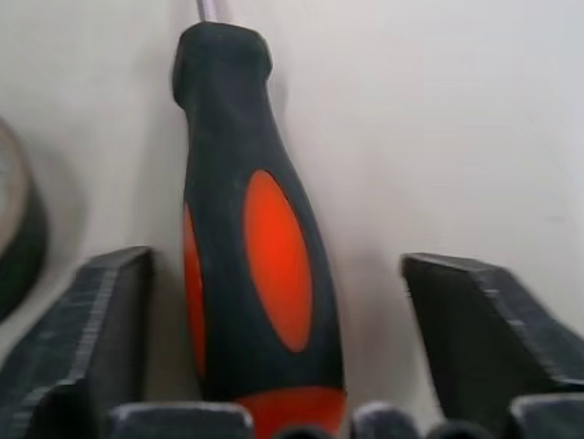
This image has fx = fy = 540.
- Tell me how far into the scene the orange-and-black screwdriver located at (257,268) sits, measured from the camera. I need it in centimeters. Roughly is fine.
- 9 centimetres
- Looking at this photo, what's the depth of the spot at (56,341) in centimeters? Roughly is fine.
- 6 centimetres
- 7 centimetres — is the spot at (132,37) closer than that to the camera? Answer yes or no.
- No
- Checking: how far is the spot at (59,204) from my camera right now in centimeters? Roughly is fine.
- 11 centimetres
